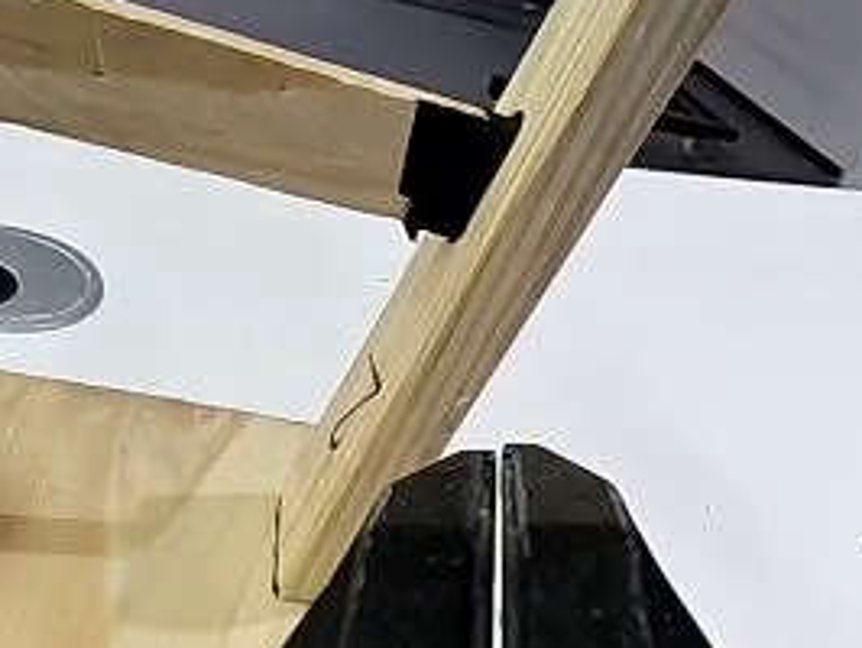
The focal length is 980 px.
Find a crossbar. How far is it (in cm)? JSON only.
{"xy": [102, 59], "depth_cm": 16.2}
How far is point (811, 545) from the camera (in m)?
0.365
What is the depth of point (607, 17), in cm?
16.9
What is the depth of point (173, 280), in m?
0.356
